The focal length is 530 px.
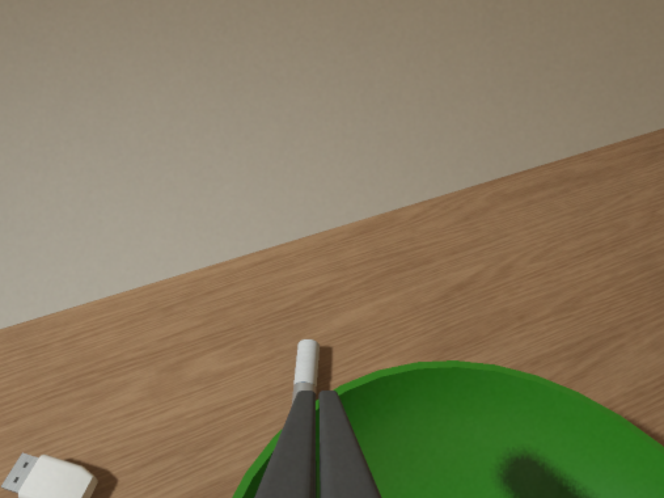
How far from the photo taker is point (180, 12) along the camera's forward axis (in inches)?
94.63

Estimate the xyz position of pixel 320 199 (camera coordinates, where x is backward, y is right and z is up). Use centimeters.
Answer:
(-165.6, -3.8, 15.2)

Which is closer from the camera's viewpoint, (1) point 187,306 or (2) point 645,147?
(1) point 187,306

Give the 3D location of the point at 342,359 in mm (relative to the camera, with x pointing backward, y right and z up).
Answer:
(-257, 5, -55)

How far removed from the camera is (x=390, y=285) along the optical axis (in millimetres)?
292

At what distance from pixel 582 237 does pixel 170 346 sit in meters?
0.251

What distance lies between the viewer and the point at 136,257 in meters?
1.428

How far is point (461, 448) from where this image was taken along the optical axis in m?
0.215

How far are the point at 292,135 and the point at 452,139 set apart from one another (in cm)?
57.4

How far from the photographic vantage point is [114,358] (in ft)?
0.802

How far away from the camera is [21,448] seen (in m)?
0.212

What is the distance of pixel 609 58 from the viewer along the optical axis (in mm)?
2458

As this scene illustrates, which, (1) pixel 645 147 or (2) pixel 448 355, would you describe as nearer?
(2) pixel 448 355

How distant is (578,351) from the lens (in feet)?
0.900

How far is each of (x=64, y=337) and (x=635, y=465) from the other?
9.89 inches

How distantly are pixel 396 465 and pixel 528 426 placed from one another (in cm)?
5.5
